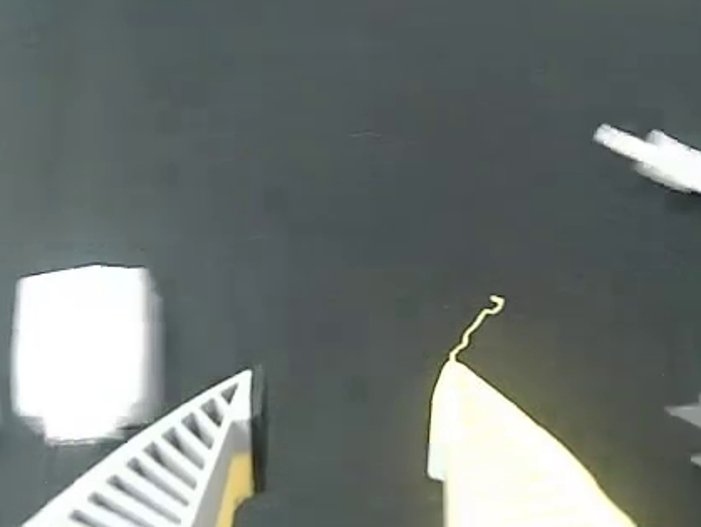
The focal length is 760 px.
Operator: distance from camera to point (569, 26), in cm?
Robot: 35.2 cm
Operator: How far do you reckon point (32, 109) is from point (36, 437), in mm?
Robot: 168 mm
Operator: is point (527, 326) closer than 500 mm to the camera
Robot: yes
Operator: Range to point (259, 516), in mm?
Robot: 211 mm
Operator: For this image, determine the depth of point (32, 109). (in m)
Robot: 0.333 m
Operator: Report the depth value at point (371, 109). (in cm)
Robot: 32.2 cm
